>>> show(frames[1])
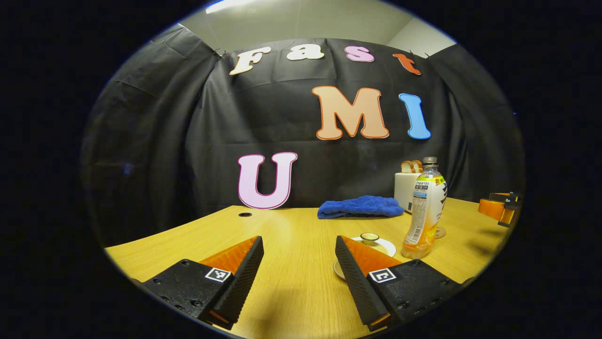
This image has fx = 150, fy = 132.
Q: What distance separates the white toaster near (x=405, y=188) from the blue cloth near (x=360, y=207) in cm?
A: 26.3 centimeters.
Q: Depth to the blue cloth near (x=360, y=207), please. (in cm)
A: 49.5 centimeters.
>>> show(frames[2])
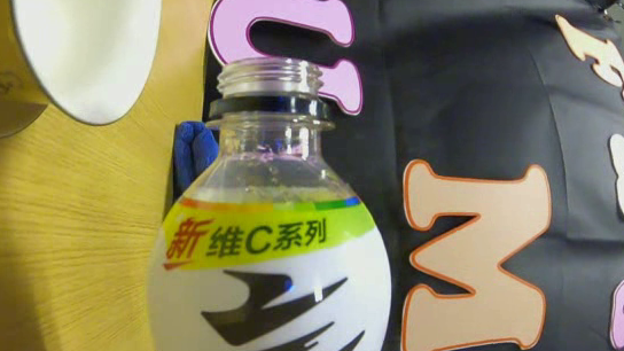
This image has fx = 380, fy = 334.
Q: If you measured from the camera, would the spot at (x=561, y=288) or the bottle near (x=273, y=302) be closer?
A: The bottle near (x=273, y=302).
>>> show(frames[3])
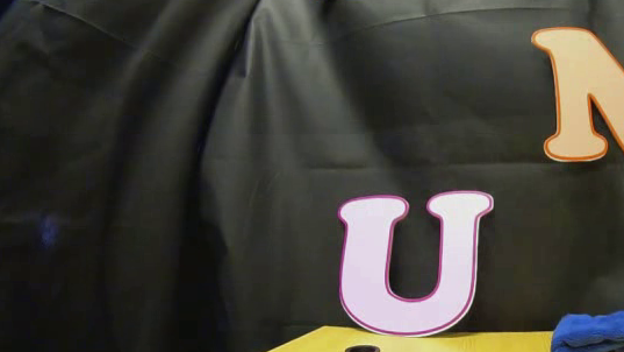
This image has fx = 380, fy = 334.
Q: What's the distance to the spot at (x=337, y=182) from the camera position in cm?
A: 84.9 centimeters.
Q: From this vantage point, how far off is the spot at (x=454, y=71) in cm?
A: 76.1 centimeters.
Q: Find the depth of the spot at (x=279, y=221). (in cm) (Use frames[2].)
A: 7.5 centimeters.
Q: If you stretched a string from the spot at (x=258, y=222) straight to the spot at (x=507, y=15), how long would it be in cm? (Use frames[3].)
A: 77.5 centimeters.
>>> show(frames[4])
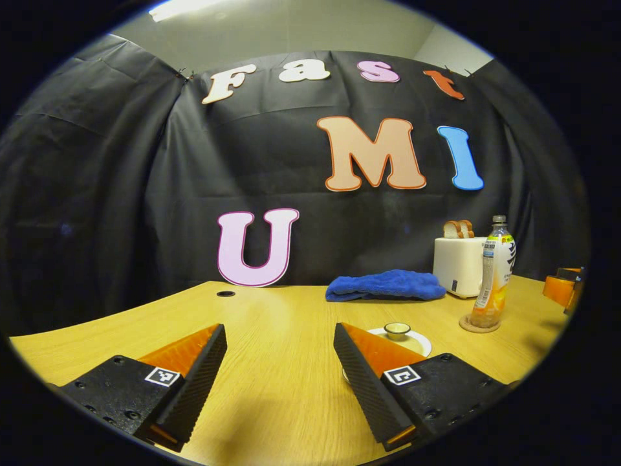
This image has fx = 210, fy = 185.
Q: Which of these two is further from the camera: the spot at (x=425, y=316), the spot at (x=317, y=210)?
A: The spot at (x=317, y=210).
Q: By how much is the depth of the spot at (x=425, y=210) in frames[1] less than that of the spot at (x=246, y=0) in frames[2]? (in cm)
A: 52.3 centimeters.
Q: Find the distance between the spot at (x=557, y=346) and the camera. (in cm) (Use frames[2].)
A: 62.7 centimeters.
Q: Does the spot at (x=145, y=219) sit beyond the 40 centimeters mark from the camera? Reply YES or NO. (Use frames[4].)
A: YES.
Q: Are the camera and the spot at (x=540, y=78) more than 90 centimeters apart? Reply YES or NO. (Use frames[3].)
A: NO.
